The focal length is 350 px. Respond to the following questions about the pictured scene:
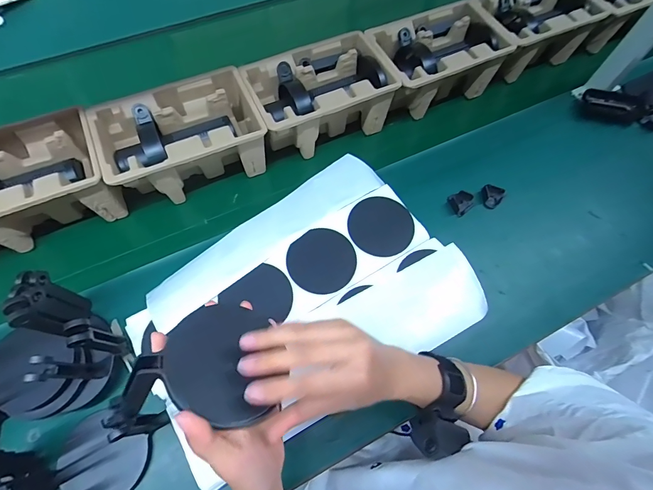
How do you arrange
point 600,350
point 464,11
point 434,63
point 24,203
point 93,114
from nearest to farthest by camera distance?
point 24,203 → point 93,114 → point 434,63 → point 464,11 → point 600,350

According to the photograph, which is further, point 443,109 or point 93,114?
point 443,109

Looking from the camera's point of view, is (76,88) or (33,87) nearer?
(33,87)

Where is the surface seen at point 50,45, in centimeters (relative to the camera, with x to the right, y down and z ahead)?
(-65.8, -47.5, 83.8)

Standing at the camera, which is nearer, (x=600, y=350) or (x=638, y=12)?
(x=638, y=12)

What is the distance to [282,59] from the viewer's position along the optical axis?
57.0 centimetres

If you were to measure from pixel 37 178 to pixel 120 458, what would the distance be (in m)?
0.362

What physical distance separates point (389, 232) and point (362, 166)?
0.513 ft

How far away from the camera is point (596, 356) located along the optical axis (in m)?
0.782

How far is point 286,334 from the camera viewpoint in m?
0.273

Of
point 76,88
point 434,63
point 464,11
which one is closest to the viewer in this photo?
point 434,63

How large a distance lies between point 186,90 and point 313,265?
33.5cm

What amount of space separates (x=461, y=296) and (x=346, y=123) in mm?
352

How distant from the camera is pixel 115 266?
1.897 feet

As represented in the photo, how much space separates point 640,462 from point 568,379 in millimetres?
183

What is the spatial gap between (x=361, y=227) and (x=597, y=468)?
347 millimetres

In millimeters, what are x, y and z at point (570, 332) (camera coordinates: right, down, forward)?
(550, 196, 793)

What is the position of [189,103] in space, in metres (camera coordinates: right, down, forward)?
(-0.213, -0.220, 0.547)

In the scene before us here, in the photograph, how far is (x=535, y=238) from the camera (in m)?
0.563

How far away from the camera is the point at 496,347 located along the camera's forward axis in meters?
0.516

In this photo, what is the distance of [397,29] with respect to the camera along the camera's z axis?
60.8cm

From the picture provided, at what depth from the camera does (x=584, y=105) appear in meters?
0.681

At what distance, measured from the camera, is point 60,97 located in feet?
3.027
